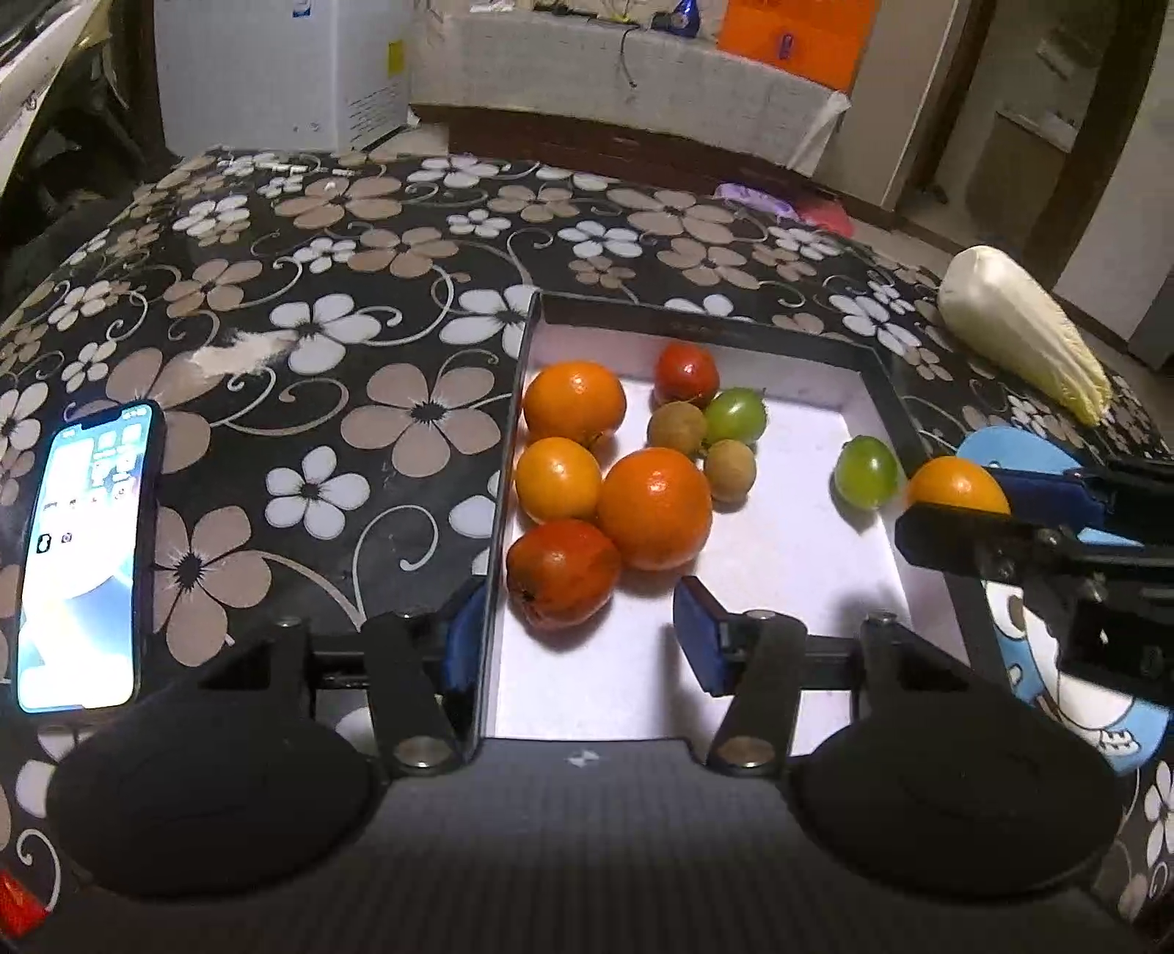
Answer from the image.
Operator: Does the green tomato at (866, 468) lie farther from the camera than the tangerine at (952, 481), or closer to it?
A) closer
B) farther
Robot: B)
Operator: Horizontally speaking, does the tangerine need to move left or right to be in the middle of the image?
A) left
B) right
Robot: A)
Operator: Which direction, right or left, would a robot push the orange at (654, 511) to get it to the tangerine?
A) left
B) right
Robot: B)
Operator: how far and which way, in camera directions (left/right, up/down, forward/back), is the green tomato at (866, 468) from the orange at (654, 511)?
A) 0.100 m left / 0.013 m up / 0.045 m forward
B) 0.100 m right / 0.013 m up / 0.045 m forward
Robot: B)
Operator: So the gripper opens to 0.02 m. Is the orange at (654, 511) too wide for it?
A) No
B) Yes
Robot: B)
